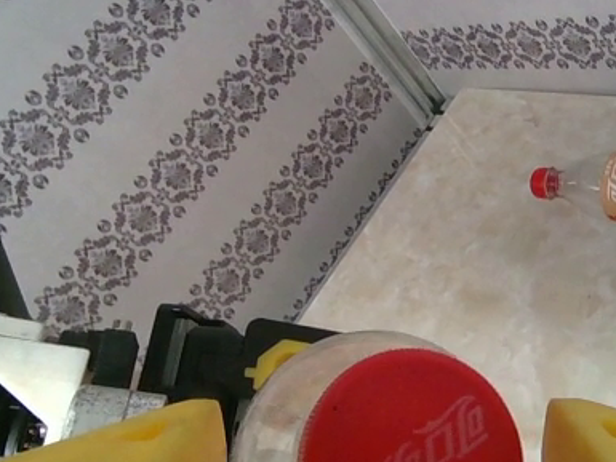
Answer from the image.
Measured from the camera, the farther of the point at (x=572, y=122) and the point at (x=591, y=347) is the point at (x=572, y=122).
Measured from the camera, the farther of the point at (x=383, y=213) and the point at (x=52, y=390) is the point at (x=383, y=213).
From the point at (x=572, y=122) to the point at (x=591, y=347) it is 268 millimeters.
